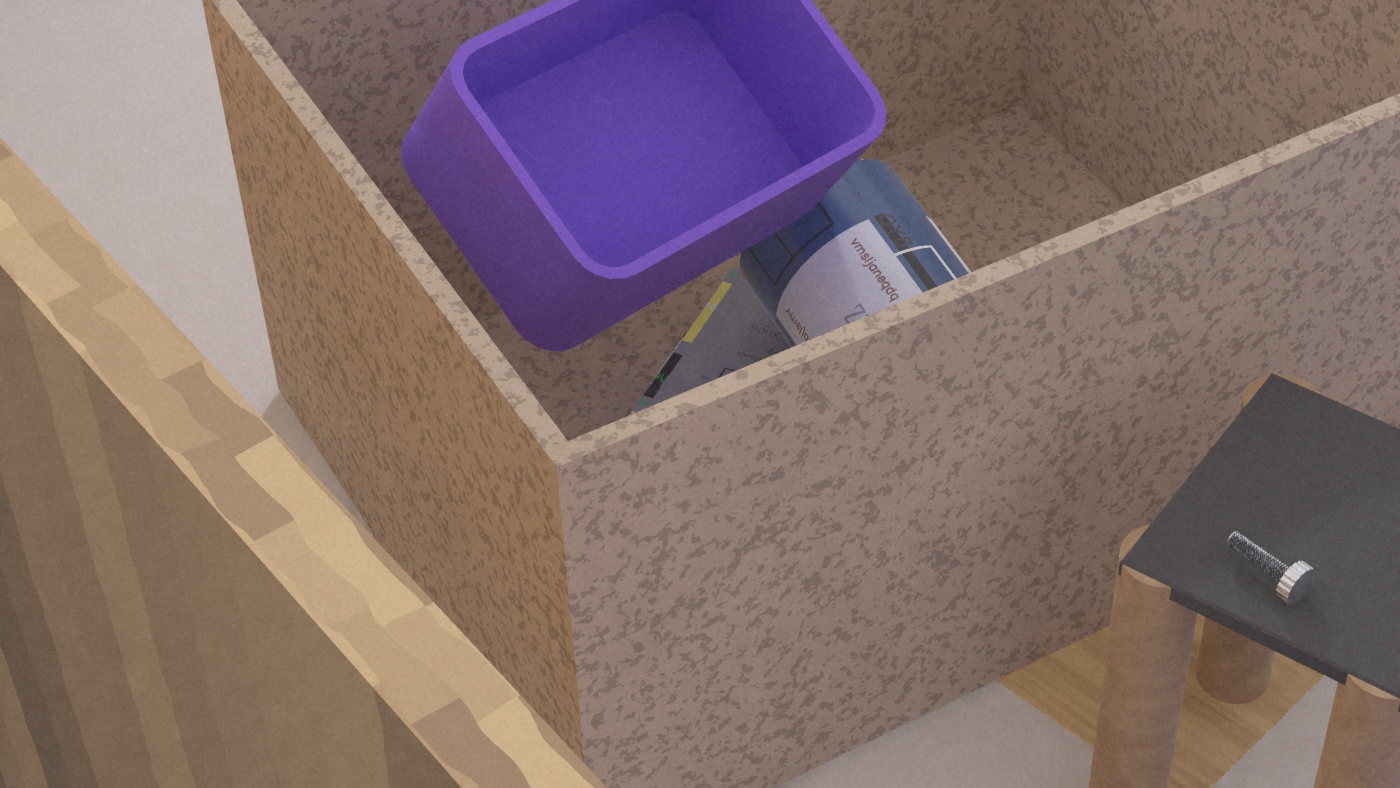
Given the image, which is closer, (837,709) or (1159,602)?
(1159,602)

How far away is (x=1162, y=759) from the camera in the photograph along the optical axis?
931 millimetres

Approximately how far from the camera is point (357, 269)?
947mm

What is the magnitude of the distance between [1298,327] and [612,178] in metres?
0.270

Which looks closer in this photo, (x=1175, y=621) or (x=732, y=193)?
(x=1175, y=621)

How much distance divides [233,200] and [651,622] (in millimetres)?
451

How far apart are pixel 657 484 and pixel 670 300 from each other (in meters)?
0.349

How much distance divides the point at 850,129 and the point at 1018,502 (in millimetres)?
169

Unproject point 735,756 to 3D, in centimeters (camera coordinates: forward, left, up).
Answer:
(96.8, -1.3, -13.5)

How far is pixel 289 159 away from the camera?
977 mm

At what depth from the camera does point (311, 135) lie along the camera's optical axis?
0.934m

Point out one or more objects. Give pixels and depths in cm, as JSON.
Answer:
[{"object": "bolt", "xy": [1286, 576], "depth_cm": 84.5}]

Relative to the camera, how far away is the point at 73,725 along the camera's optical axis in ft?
2.441

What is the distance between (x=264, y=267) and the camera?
108.8 cm

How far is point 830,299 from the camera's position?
1.044 metres

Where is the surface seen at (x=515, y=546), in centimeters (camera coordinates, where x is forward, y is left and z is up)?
(89.5, 6.3, -5.2)

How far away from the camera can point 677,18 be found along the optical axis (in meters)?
1.066

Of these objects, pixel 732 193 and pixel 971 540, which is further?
pixel 732 193
